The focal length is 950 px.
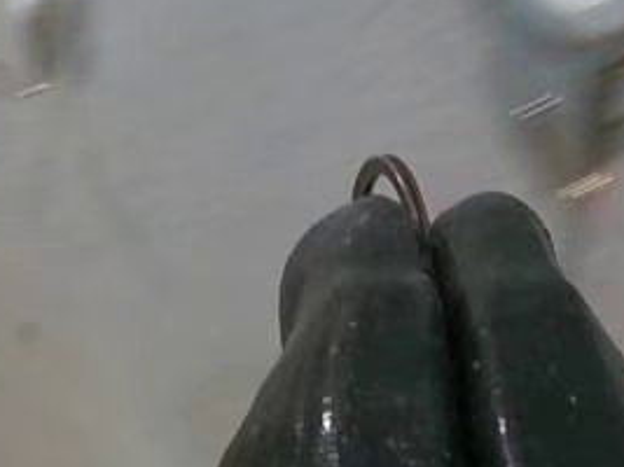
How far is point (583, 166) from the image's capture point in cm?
14.8

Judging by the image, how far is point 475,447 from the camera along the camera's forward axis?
0.209 ft

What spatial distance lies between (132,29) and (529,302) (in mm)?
212

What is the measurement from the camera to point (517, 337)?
0.226 feet

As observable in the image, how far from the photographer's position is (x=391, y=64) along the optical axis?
17.9 centimetres

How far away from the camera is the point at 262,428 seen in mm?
65

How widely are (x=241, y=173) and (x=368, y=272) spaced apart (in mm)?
159

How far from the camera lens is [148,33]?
25.7cm

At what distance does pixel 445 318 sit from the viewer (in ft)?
0.25

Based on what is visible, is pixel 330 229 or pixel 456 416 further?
pixel 330 229

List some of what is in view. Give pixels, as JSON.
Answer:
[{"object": "keys", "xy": [393, 178]}]

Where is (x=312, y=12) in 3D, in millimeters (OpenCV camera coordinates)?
(0, -46, 196)

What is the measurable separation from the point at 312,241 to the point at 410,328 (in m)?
0.02

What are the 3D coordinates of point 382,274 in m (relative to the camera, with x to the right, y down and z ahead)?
(0.006, 0.003, 0.076)

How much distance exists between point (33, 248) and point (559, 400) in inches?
13.08

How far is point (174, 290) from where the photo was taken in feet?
0.92

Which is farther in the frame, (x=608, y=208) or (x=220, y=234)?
(x=220, y=234)

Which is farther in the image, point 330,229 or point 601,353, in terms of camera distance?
point 330,229
